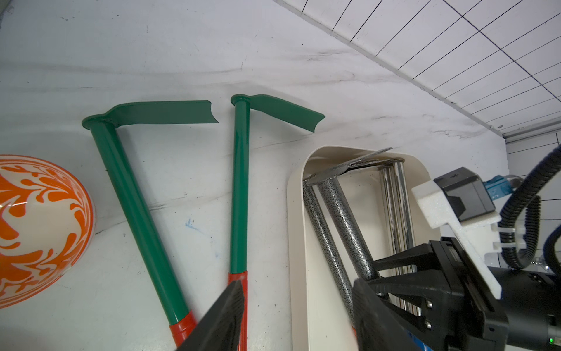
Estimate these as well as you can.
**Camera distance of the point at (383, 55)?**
48.1 centimeters.

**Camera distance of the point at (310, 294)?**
30.0 centimeters.

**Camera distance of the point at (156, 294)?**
22.9 centimeters.

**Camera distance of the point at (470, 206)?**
15.1 centimeters.

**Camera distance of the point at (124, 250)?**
22.5 centimeters.

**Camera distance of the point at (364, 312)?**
7.6 centimeters.

